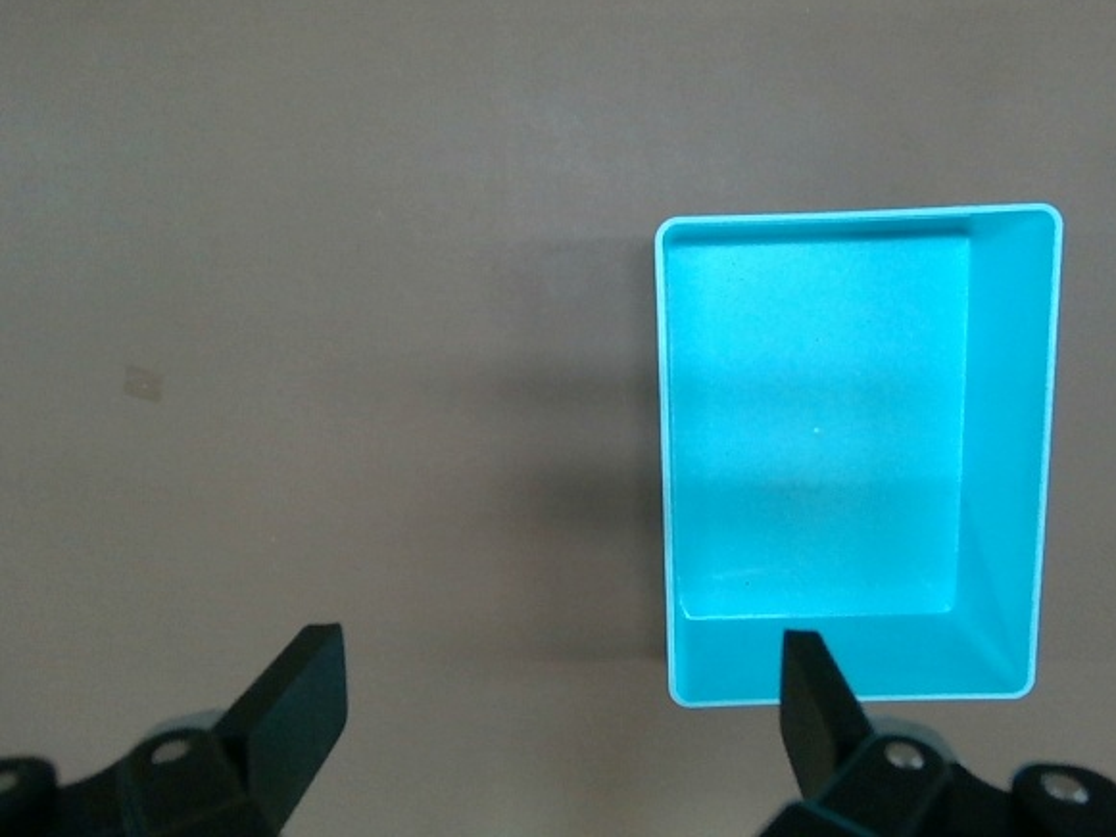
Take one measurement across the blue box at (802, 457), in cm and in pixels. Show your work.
Real size ≈ 25.8 cm
Edge pixels: (664, 461), (1050, 451)
Size in pixels = √((1050 - 664)² + (461 - 451)²) = 386 px
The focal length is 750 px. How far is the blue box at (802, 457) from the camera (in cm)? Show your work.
Depth = focal length × real size / size in pixels = 750 × 25.8 / 386 = 50.1 cm
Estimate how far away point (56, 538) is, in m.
0.593
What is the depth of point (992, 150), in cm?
52.7
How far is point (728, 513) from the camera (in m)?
0.574
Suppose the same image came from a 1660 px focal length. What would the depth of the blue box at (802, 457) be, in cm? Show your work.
Depth = focal length × real size / size in pixels = 1660 × 25.8 / 386 = 111.0 cm
